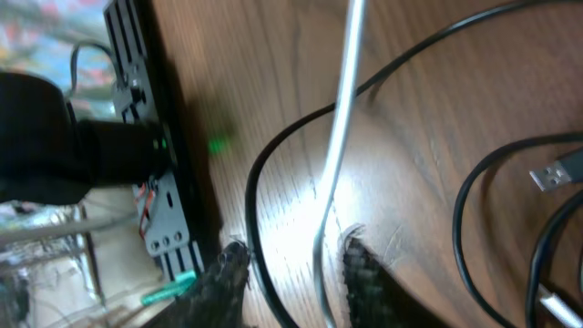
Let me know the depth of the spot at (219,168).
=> About 28.7 cm
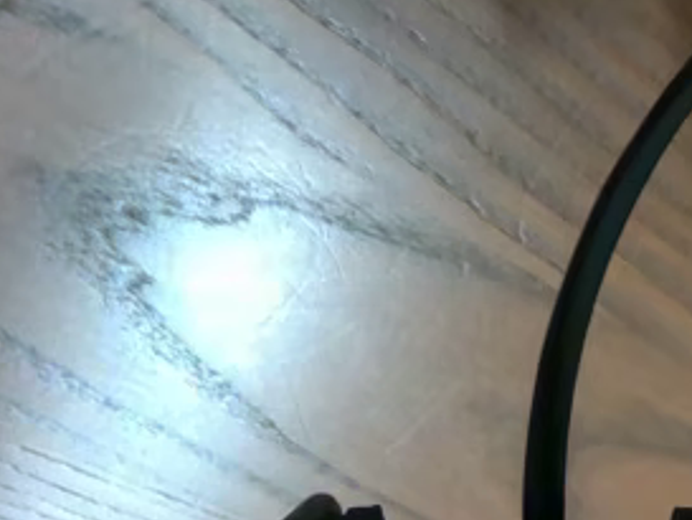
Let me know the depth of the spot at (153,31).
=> About 14.6 cm
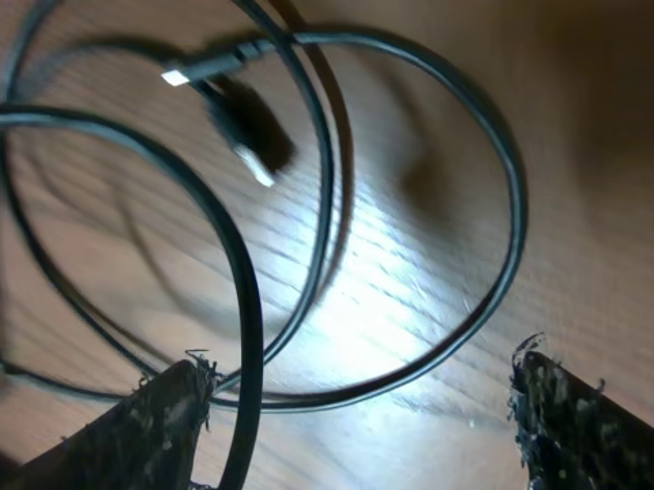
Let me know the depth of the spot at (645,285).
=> About 12.7 cm
